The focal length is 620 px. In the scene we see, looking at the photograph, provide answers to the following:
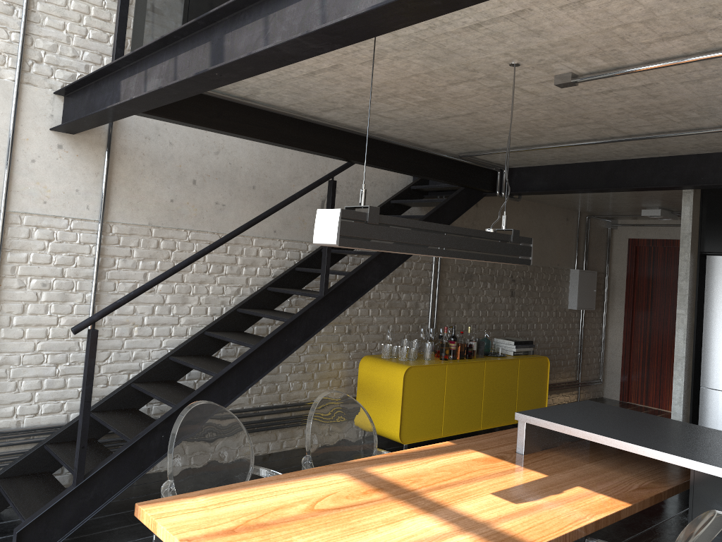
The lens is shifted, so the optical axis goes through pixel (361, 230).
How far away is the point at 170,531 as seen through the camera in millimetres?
1866

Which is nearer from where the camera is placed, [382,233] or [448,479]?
[382,233]

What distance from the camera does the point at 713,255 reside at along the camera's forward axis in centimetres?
521

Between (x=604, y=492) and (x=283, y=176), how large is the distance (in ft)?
11.1

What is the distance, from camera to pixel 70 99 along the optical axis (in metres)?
3.85

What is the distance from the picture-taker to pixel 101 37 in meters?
4.11

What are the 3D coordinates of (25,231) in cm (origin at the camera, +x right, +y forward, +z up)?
(-205, 382, -1)

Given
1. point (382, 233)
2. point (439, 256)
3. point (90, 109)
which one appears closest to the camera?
point (382, 233)

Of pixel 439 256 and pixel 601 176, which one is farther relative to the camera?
pixel 601 176

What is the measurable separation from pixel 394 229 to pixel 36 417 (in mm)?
2998

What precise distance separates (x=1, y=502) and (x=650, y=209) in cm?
663

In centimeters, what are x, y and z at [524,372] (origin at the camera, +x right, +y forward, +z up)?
(163, 625, -143)

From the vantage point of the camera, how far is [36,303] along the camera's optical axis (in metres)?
3.87

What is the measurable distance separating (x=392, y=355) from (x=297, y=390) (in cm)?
89

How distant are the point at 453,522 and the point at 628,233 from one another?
7411 mm

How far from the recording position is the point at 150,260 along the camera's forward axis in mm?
4352

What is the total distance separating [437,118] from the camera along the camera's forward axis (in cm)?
372

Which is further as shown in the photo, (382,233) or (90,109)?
(90,109)

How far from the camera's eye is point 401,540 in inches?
76.1

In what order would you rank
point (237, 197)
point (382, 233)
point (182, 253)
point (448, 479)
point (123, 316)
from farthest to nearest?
point (237, 197)
point (182, 253)
point (123, 316)
point (448, 479)
point (382, 233)

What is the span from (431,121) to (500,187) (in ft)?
5.57

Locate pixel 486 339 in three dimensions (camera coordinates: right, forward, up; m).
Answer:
(1.26, 6.29, -1.10)

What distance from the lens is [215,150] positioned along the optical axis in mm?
4666
